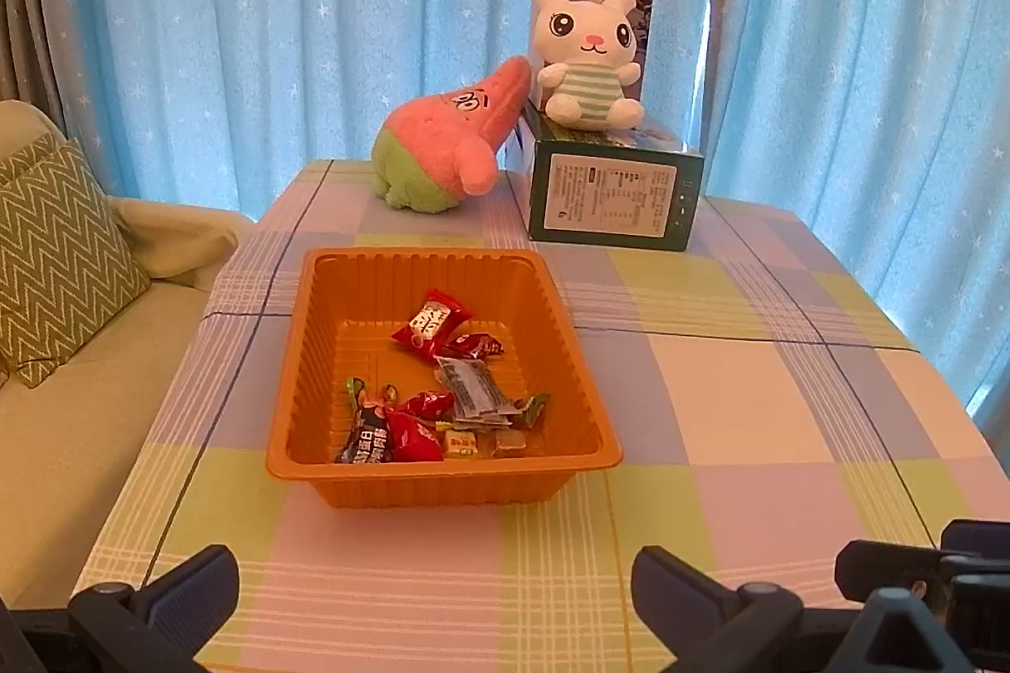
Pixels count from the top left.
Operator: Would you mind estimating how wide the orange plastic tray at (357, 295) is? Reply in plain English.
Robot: About 21.3 centimeters.
